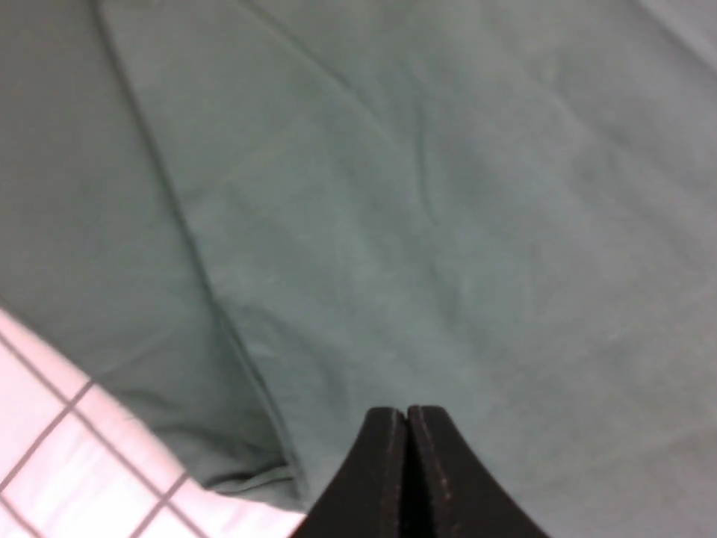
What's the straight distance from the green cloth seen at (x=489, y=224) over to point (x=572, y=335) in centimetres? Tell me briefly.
roughly 4.8 cm
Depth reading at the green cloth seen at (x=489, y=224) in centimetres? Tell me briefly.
Approximately 24.0 cm.
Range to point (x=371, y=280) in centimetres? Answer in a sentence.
It's about 24.2 cm away.
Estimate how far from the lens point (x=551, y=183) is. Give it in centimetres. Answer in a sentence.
The camera is 24.0 cm from point (x=551, y=183).
